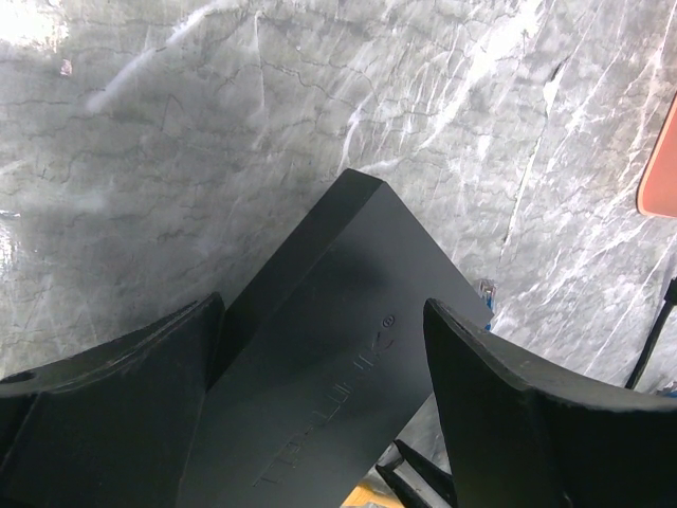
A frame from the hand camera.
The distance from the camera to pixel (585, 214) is 0.250 m.
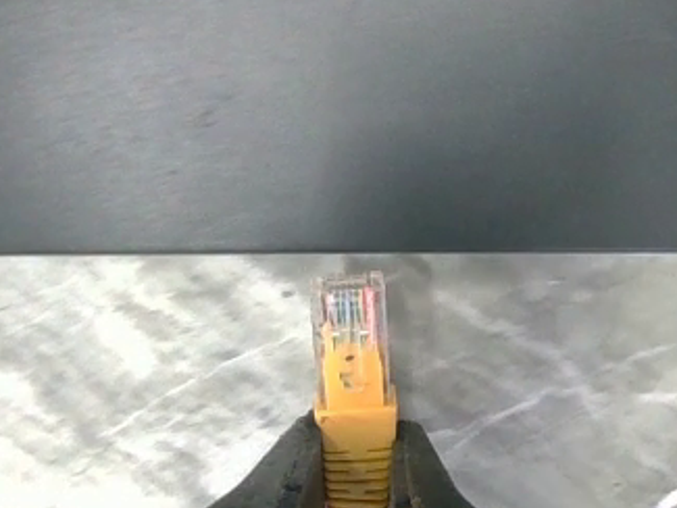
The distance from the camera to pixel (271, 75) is 0.110 m.
